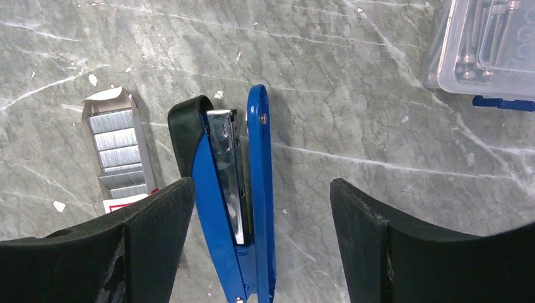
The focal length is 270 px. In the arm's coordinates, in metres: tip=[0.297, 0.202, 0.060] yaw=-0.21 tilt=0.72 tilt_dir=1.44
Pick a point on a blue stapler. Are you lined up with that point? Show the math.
Blue stapler: pixel (235, 211)
Spot straight below the gripper: (265, 176)
Error right in the image ≈ -0.022 m
Error up in the image ≈ -0.028 m
Image right, in the arm's axes = (cos(yaw), sin(yaw)) = (cos(-0.21), sin(-0.21)) = (0.978, -0.208)
Image up, in the arm's axes = (-sin(yaw), cos(yaw)) = (0.208, 0.978)
Move = error right × image right + error up × image up = -0.022 × (0.978, -0.208) + (-0.028) × (0.208, 0.978) = (-0.027, -0.023) m
Goal = tip + move = (0.297, 0.202) + (-0.027, -0.023) = (0.270, 0.179) m
Distance to move = √((-0.027)² + (-0.023)²) = 0.035 m
Lined up (within 0.02 m)? 0.035 ≥ 0.02, so no
